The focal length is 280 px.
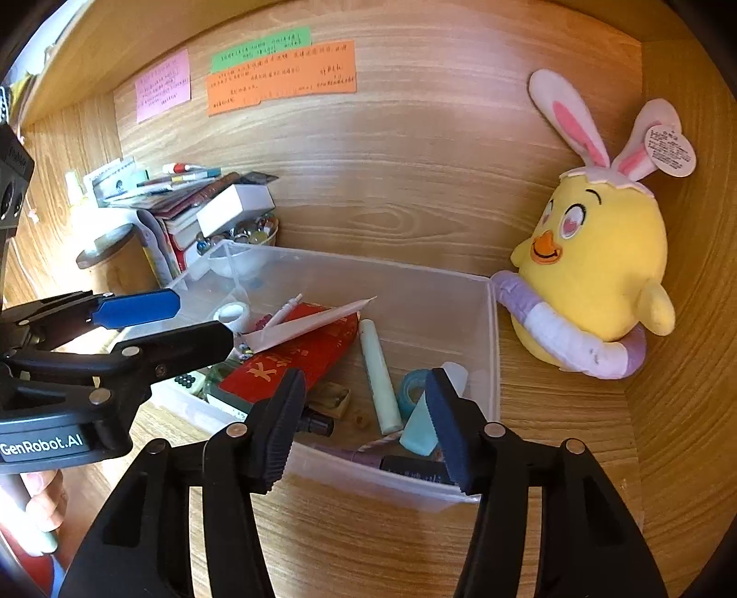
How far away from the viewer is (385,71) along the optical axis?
0.220 meters

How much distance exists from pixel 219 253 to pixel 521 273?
28.3 centimetres

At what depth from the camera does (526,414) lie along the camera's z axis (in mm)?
190

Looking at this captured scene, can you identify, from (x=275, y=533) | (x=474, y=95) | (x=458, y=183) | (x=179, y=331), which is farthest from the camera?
(x=458, y=183)

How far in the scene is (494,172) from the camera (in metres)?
0.258

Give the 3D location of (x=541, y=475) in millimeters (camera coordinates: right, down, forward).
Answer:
(51, 51, 60)

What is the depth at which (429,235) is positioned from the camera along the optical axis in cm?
32.4

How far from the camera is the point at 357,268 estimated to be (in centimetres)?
23.3

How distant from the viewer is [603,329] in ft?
0.488

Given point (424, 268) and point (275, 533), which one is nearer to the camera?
point (275, 533)

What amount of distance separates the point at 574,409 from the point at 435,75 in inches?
13.22

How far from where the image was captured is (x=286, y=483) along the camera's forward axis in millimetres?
156

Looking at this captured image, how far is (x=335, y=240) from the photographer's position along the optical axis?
0.359 metres

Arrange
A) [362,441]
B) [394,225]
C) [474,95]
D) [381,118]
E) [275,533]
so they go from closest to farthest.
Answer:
[275,533] < [362,441] < [474,95] < [381,118] < [394,225]

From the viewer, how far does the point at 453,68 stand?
20.2 cm

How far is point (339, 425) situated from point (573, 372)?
22.0 cm

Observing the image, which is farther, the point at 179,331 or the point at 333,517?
the point at 333,517

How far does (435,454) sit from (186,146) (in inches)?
18.97

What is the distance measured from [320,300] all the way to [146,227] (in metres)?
0.229

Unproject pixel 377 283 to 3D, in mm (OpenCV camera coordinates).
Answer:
(7, -13, 237)

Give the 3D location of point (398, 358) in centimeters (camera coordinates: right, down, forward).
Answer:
(2.6, 5.1, 24.2)

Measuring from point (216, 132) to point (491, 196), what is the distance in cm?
35.8

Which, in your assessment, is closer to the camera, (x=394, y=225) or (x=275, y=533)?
(x=275, y=533)
